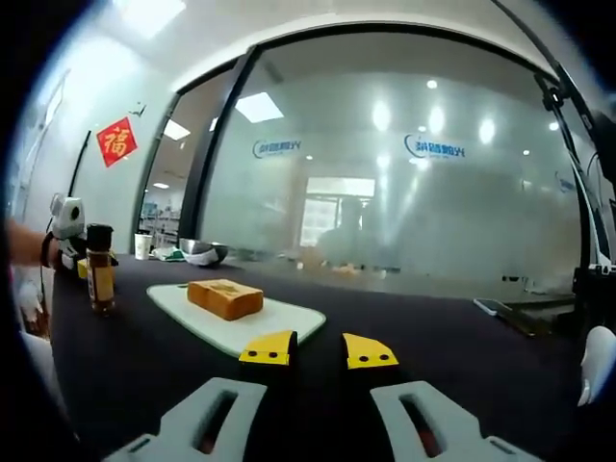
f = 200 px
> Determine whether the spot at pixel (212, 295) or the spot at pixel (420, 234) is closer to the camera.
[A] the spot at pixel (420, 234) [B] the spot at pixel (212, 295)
B
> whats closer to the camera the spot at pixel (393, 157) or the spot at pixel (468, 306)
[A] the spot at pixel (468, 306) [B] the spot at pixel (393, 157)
A
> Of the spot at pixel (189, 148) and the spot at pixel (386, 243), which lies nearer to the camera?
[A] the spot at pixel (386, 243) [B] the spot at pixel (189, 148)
A
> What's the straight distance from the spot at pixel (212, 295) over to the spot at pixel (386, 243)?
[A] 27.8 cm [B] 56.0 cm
B
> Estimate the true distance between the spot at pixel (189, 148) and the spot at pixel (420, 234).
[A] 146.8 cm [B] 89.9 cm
A
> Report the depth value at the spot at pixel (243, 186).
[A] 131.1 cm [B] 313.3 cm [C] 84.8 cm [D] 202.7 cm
C
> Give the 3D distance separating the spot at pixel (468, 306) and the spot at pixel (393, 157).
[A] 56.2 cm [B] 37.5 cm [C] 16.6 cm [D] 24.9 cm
A
